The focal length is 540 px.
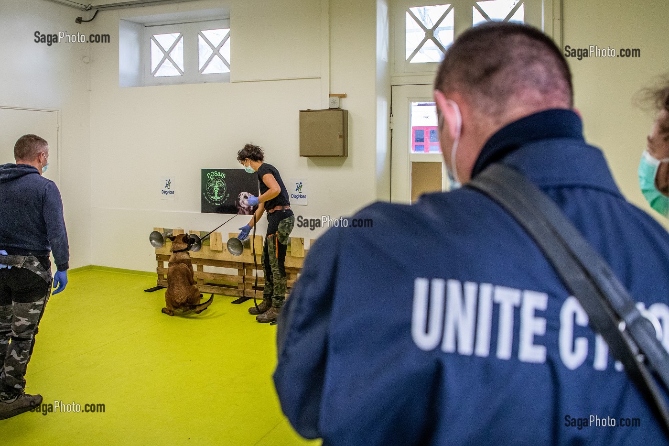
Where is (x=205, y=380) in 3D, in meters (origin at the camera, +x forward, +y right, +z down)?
(4.10, -0.98, 1.20)

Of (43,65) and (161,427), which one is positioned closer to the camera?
(161,427)

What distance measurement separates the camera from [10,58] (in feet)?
22.2

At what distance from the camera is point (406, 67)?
6.48 m

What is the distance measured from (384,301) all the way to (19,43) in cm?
770

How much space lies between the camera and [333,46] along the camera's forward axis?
6273mm

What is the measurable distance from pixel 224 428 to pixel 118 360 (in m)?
1.60

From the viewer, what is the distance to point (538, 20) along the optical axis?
5.86m

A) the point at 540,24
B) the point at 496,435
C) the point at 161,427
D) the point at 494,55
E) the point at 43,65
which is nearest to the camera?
the point at 496,435

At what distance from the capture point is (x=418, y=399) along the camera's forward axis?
76cm

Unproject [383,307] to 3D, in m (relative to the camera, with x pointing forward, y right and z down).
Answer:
(0.77, 0.07, 0.12)

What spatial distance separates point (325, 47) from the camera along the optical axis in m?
6.28

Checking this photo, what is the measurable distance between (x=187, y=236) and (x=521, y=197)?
5558mm

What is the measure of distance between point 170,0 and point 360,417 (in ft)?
24.7

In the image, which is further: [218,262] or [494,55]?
[218,262]

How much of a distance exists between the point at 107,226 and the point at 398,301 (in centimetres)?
781

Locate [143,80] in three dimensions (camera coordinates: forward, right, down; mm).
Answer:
(7961, -2819, -2098)

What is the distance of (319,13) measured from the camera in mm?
6332

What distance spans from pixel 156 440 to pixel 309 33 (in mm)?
4810

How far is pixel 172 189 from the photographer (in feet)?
23.8

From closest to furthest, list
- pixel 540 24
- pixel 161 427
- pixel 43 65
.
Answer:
pixel 161 427
pixel 540 24
pixel 43 65

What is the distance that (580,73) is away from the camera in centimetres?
554

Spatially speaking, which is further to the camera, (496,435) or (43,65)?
(43,65)
